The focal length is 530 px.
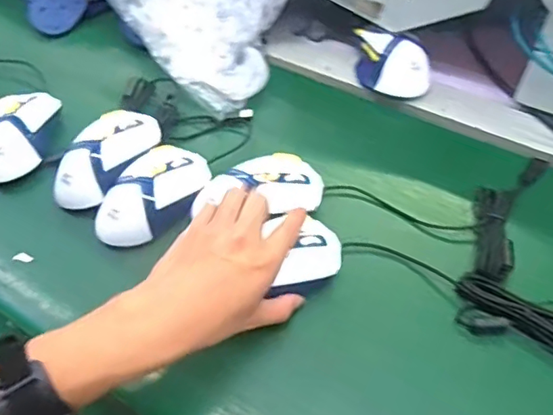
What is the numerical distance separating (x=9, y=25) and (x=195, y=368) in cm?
58.9

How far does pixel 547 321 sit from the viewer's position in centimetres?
42.4

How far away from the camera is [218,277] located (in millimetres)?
368

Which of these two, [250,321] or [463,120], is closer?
[250,321]

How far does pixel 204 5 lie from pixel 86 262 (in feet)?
1.157

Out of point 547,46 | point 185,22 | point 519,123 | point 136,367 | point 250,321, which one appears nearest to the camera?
point 136,367

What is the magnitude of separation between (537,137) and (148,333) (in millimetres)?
441

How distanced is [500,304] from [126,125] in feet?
1.253

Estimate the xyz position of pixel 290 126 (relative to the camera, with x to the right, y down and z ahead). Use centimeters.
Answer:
(1.5, -9.0, 59.1)

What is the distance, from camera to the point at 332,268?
1.469 feet

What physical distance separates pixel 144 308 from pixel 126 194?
0.528 feet

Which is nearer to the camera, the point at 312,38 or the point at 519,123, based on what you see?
the point at 519,123

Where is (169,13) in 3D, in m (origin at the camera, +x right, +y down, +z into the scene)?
(-0.131, -0.235, 0.643)

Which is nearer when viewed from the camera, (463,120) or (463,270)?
(463,270)

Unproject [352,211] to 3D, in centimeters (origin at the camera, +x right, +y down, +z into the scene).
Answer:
(7.0, 0.4, 49.8)

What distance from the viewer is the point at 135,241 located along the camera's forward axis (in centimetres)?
48.3

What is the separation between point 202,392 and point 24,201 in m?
0.284

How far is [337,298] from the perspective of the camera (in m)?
0.450

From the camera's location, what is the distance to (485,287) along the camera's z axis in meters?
0.452

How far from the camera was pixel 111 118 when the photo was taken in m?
0.532

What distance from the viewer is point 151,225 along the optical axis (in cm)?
48.4

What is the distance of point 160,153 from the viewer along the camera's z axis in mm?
523

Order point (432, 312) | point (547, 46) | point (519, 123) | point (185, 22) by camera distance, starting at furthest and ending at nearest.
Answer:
point (185, 22) > point (519, 123) > point (547, 46) > point (432, 312)
